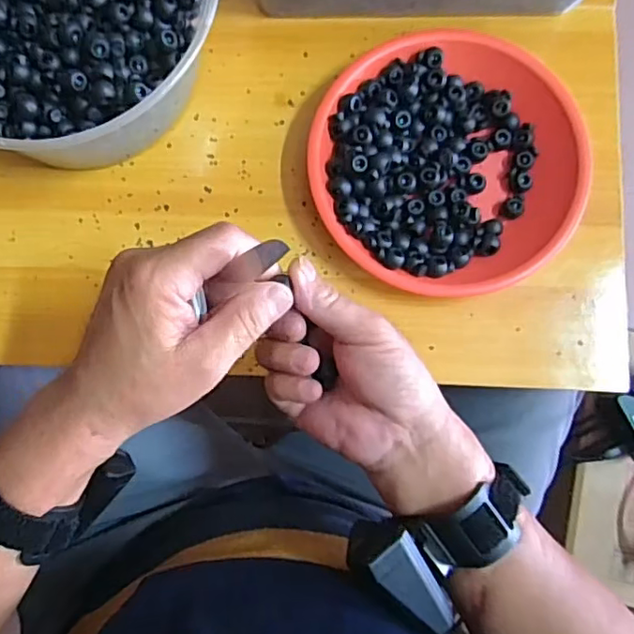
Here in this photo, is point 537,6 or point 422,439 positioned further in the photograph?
point 537,6

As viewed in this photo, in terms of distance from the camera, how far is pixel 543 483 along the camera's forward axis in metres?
0.508

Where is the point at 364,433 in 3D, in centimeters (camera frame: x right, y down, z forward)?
(2.5, 6.5, 32.8)

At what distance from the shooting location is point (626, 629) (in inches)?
13.53

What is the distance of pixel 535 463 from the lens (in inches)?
19.66

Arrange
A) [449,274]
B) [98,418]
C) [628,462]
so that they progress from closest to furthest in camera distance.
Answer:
[98,418]
[449,274]
[628,462]

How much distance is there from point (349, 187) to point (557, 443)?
0.275 meters

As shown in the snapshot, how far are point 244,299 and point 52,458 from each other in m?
0.126

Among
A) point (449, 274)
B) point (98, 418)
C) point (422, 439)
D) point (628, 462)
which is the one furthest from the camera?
point (628, 462)

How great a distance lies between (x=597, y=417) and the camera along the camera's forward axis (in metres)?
0.633

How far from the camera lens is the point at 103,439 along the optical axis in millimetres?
284

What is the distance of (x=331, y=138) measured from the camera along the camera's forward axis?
0.432 m

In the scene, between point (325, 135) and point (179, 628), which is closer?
point (179, 628)

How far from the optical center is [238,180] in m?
0.442

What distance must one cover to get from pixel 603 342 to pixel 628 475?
0.238 metres

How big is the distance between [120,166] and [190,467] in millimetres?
258

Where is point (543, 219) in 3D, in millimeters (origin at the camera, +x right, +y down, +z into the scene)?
(158, -70, 437)

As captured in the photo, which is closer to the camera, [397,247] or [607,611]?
[607,611]

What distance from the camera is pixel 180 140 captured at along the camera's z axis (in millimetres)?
440

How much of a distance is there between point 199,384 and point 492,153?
306 mm

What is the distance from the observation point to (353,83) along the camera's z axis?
43.3 cm

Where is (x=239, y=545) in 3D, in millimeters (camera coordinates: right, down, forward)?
(-50, 145, 364)

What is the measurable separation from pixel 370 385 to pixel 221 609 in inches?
5.72
